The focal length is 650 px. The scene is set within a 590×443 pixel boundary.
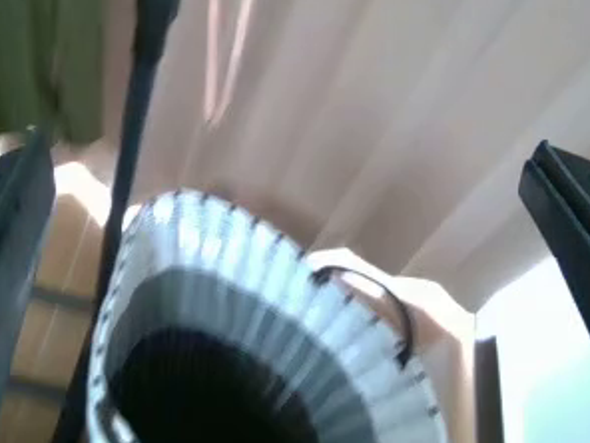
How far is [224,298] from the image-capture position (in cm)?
86.4

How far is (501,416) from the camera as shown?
118.2 centimetres

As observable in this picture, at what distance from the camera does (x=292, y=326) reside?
84.1 centimetres

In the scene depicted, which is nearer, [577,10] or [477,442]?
[577,10]

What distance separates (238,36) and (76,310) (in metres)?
0.535

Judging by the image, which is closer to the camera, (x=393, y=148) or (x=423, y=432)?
(x=423, y=432)

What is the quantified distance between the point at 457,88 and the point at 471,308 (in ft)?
1.755

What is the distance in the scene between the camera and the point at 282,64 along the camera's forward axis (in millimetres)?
893

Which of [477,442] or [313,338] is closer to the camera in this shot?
[313,338]

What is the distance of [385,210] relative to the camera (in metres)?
1.177

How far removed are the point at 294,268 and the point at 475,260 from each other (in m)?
0.587

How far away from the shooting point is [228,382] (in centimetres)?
95.1

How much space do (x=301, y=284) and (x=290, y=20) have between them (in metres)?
0.334

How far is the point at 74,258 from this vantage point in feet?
3.620

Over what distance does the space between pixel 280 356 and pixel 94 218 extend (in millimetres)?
470

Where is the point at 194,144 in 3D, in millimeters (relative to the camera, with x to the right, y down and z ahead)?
(-164, -125, 1055)

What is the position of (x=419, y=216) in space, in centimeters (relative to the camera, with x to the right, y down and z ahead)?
(22.2, -0.9, 117.8)

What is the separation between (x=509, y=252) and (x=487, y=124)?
291 mm

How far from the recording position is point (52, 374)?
1016 mm

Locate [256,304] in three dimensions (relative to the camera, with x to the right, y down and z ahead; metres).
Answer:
(-0.050, 0.107, 0.846)

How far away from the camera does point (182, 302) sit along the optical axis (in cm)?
87.7
